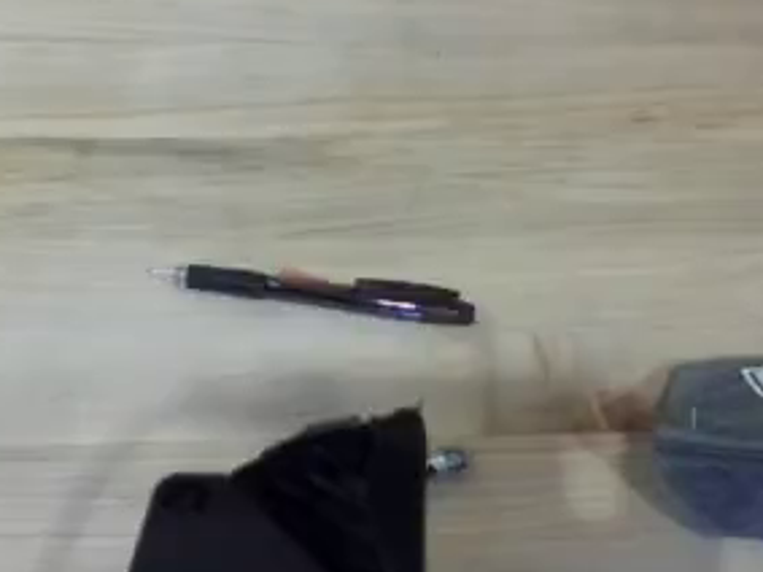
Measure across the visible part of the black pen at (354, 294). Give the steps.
Physical size ~ 14.4 cm
Opposite edges: (152, 269), (473, 310)
Apparent size = sqrt((473 - 152)**2 + (310 - 269)**2) = 324 px
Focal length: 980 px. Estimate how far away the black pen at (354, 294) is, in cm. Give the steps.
Depth = focal length * physical size / apparent size = 980 * 14.4 / 324 = 43.6 cm
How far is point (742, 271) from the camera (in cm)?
45.4
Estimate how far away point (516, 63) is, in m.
0.46
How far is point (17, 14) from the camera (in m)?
0.45
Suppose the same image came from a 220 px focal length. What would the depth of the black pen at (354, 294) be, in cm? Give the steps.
Depth = focal length * physical size / apparent size = 220 * 14.4 / 324 = 9.8 cm
